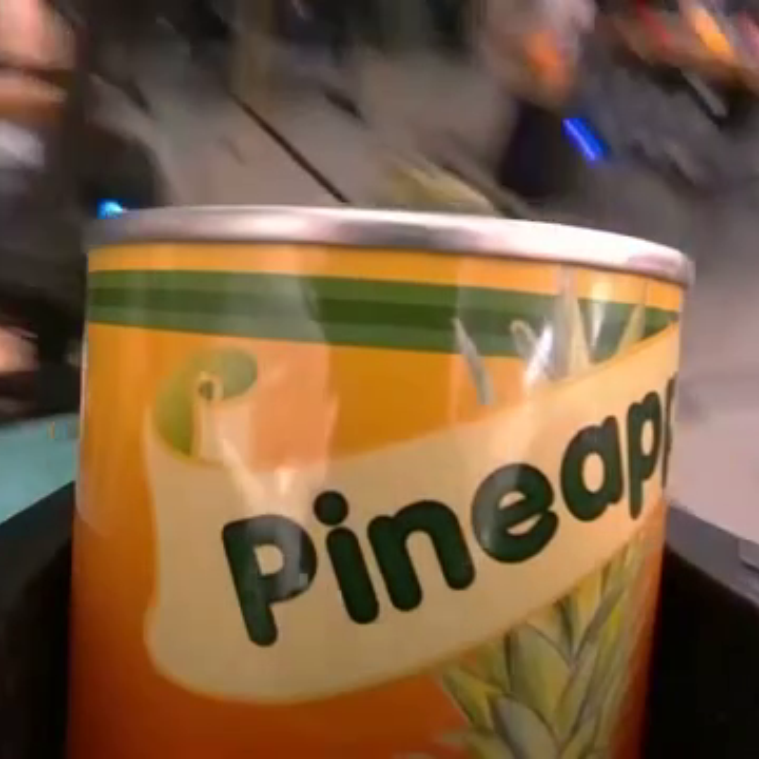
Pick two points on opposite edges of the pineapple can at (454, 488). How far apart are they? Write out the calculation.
Actual span ≈ 5.9 cm
Opposite edges: (80, 480), (663, 494)
Apparent span = √((663 - 80)² + (494 - 480)²) = 583 px
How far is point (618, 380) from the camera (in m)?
0.064
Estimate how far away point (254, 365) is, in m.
0.060
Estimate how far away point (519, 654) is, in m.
0.060
